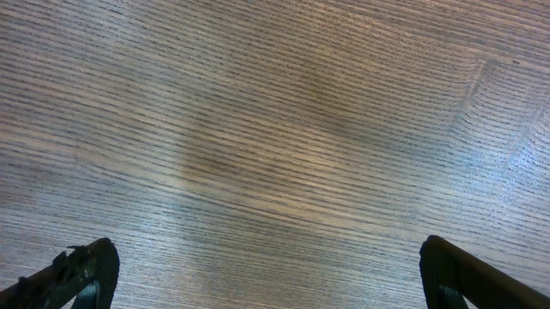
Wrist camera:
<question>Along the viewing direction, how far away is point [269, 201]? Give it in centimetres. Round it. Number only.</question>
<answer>14</answer>
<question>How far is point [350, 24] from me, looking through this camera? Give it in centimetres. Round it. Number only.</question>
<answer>12</answer>
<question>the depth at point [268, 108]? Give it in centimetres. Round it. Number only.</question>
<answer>13</answer>
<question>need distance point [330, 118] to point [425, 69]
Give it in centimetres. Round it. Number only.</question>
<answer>5</answer>
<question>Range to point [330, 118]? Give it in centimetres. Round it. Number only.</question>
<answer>13</answer>
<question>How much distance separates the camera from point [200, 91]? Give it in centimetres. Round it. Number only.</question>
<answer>12</answer>
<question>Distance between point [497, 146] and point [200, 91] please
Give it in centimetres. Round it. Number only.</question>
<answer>14</answer>
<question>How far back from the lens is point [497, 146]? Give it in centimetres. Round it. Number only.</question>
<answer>13</answer>
